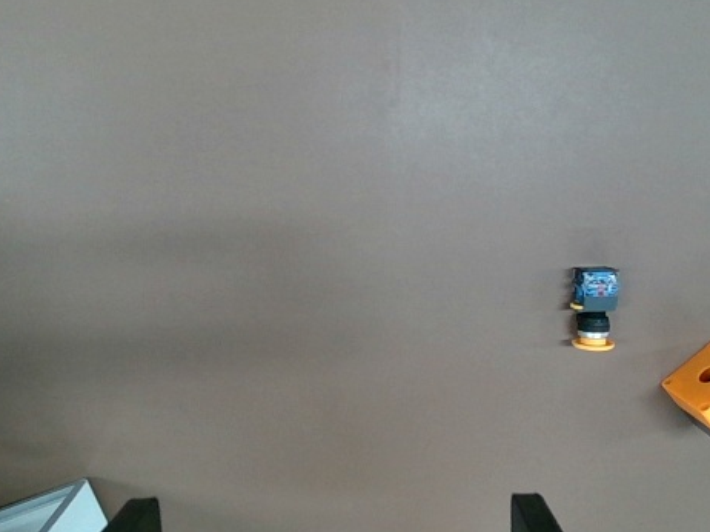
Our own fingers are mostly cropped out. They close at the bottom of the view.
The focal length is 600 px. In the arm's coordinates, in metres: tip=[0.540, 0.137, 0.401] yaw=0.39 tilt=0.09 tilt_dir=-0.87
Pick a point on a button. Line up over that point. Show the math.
Button: at (590, 311)
Going straight down, the gripper lands at: (347, 265)
Gap right in the picture: about 0.226 m
Gap up in the picture: about -0.042 m
Picture right, in the arm's axes = (cos(yaw), sin(yaw)) = (cos(0.39), sin(0.39)) = (0.925, 0.380)
Picture up, in the arm's axes = (-sin(yaw), cos(yaw)) = (-0.380, 0.925)
Move = gap right * picture right + gap up * picture up = 0.226 * (0.925, 0.380) + (-0.042) * (-0.380, 0.925) = (0.225, 0.047) m
Goal = tip + move = (0.540, 0.137) + (0.225, 0.047) = (0.765, 0.184) m
Distance to move = sqrt(0.225^2 + 0.047^2) = 0.230 m
Lined up before moving (within 0.02 m)? 0.230 >= 0.02, so no
